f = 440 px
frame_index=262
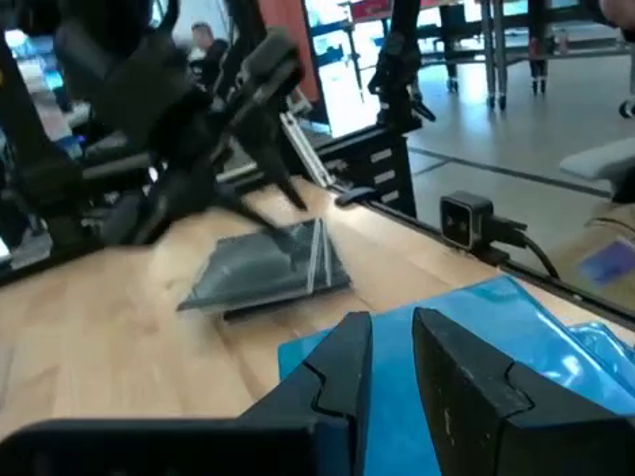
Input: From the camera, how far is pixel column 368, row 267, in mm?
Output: It's about 432 millimetres away.
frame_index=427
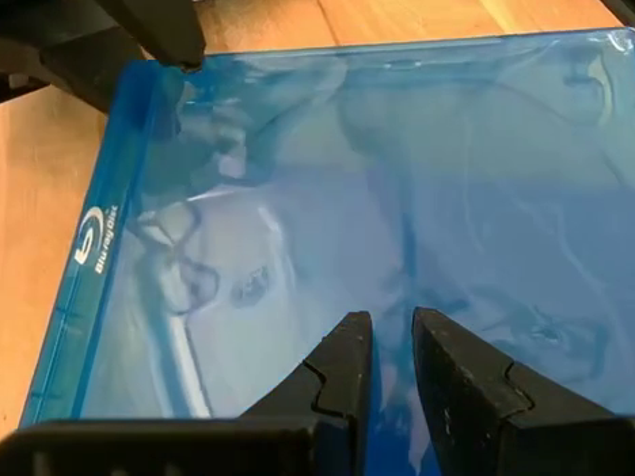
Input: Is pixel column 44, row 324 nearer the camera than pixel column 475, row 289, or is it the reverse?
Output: Pixel column 475, row 289 is in front.
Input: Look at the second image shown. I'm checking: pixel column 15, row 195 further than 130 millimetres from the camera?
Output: yes
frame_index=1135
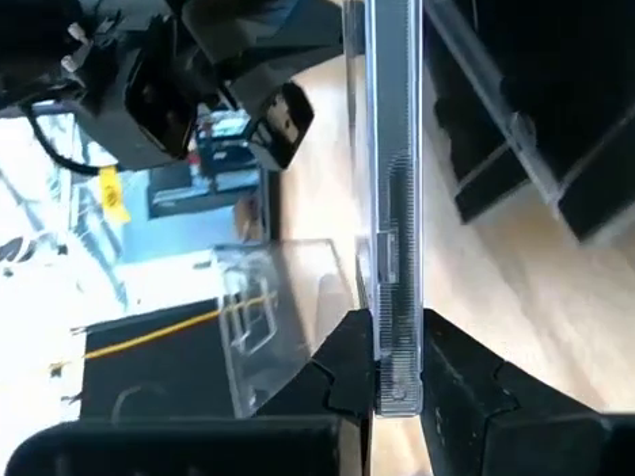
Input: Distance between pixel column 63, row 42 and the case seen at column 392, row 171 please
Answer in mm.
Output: Roughly 241 millimetres in a straight line.
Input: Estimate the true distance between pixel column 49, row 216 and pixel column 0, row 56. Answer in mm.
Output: I get 4008 millimetres.
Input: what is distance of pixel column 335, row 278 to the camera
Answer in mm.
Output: It's roughly 386 millimetres from the lens.
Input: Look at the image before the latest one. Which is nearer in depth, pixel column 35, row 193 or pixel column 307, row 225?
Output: Pixel column 307, row 225 is nearer the lens.
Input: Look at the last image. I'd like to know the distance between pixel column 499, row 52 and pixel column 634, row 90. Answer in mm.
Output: roughly 50 millimetres
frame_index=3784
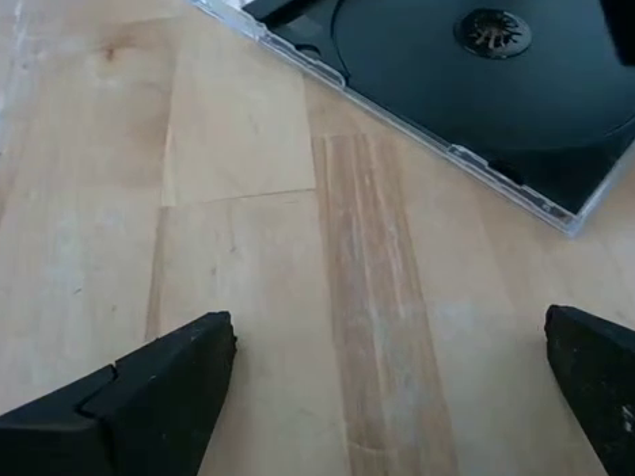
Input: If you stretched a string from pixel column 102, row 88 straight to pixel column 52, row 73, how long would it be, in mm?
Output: roughly 23 millimetres
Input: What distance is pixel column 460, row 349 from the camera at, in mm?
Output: 112 millimetres.
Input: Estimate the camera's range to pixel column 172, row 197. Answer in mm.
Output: The depth is 143 millimetres.
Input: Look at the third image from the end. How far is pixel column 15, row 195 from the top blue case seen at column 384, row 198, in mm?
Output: Straight line: 149 millimetres.
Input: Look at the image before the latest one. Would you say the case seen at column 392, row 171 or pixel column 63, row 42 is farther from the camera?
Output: Pixel column 63, row 42 is more distant.
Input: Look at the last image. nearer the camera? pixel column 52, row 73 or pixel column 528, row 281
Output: That would be pixel column 528, row 281.
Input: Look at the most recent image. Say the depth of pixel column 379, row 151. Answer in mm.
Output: Looks like 145 millimetres.
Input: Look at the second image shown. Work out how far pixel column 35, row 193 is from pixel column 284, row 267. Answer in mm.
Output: Roughly 112 millimetres.
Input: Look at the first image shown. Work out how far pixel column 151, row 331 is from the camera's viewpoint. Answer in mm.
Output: Depth: 430 millimetres.
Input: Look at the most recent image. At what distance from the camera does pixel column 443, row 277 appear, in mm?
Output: Its depth is about 122 millimetres.
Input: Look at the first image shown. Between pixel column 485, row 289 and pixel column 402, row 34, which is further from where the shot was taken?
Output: Pixel column 402, row 34, it's more distant.
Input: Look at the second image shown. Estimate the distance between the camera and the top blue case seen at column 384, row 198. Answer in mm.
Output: Somewhere near 147 millimetres.
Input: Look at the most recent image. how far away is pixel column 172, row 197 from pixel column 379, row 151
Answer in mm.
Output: Somewhere around 68 millimetres.
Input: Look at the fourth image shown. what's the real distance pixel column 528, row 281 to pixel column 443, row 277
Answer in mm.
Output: Approximately 24 millimetres.
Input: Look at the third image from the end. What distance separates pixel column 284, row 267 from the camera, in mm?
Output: The depth is 145 millimetres.
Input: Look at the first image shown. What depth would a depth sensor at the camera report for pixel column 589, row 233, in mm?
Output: Looks like 703 millimetres.
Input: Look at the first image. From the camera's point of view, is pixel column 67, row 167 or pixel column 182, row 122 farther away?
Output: Pixel column 67, row 167 is farther.
